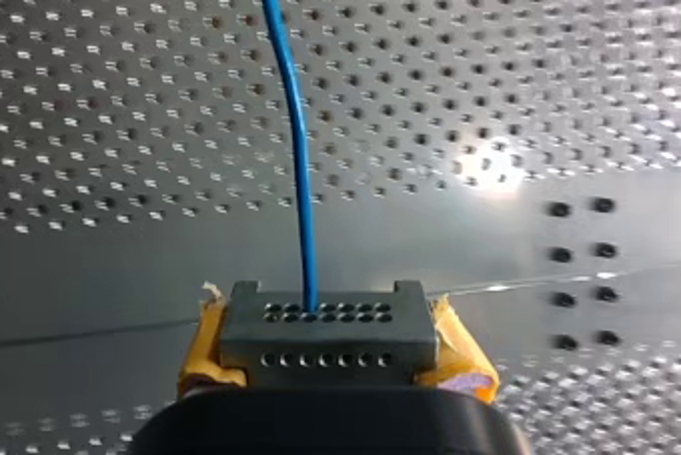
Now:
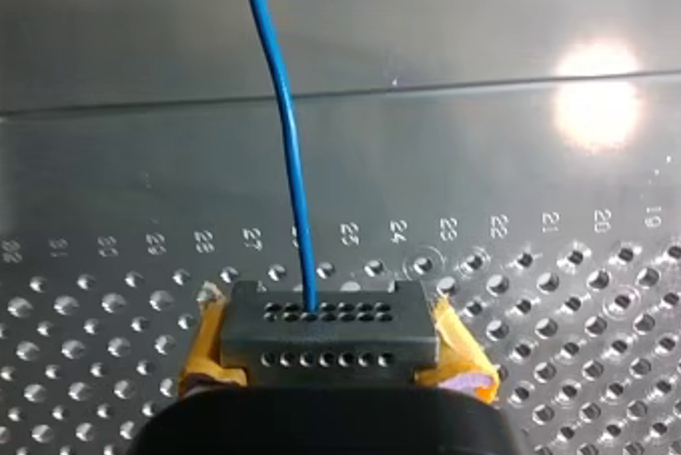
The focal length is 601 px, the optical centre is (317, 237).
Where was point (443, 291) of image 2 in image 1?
hidden
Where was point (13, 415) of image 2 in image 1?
out of view
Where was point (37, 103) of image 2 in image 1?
out of view
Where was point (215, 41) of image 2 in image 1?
[80, 300]
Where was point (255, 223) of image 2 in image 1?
[111, 406]
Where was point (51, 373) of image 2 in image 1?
out of view
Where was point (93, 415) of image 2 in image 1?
out of view
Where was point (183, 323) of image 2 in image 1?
out of view
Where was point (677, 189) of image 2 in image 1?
hidden
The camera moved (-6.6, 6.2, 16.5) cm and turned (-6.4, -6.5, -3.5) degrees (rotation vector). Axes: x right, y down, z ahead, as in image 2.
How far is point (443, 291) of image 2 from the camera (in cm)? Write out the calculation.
Match in image 1: hidden, so can't triangulate
Depth by eye ≈ 25.1 cm
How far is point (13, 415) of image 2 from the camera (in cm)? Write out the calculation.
Match in image 1: out of view, so can't triangulate
Depth by eye ≈ 27.0 cm
